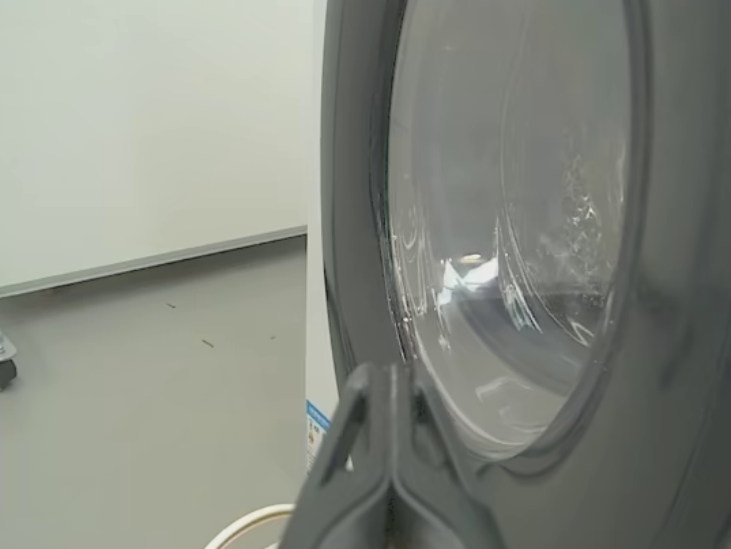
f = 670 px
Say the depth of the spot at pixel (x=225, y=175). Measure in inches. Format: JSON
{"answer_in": 51.5}
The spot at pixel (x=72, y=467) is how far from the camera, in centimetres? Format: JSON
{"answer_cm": 72.1}
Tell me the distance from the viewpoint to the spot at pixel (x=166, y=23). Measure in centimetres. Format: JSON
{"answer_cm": 112.6}
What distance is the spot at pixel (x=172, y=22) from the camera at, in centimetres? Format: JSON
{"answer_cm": 113.3}
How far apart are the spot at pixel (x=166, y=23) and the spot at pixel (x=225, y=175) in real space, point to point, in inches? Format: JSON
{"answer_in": 11.4}
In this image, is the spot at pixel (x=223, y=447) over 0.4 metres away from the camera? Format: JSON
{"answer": true}
